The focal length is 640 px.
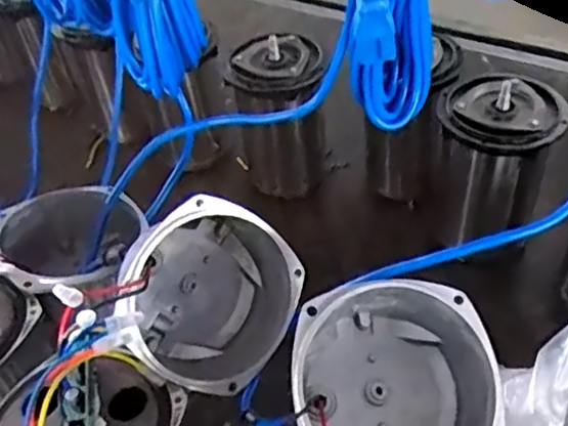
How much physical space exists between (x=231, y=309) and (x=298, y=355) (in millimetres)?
179

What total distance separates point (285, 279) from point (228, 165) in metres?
0.518

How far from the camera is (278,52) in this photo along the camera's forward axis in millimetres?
851

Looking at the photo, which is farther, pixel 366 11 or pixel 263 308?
pixel 263 308

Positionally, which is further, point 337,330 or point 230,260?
point 230,260

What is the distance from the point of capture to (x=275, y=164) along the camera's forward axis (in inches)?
35.46

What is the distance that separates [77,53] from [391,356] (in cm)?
72.8

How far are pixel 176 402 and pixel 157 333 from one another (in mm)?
86

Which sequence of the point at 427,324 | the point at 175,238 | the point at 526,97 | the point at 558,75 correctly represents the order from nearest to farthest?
the point at 427,324, the point at 175,238, the point at 526,97, the point at 558,75

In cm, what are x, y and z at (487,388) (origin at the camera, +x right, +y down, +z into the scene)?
(13.2, 11.4, 40.9)

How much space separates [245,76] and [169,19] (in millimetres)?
204

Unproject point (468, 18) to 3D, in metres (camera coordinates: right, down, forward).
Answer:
(0.353, -0.371, 1.211)

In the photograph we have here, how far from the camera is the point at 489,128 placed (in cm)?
69.7

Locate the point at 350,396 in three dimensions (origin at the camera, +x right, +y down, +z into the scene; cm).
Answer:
(4.7, 13.0, 45.3)

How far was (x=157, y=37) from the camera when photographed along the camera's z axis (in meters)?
0.621

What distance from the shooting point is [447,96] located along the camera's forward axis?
74.5 cm

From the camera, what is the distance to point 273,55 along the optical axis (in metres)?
0.849

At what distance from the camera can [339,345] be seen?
465 mm

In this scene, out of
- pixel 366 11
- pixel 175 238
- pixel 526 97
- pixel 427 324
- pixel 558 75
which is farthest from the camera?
pixel 558 75

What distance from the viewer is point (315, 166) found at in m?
0.933

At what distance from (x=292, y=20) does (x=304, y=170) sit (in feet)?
2.096

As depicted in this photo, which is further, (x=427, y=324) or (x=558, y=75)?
(x=558, y=75)

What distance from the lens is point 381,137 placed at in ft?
2.901
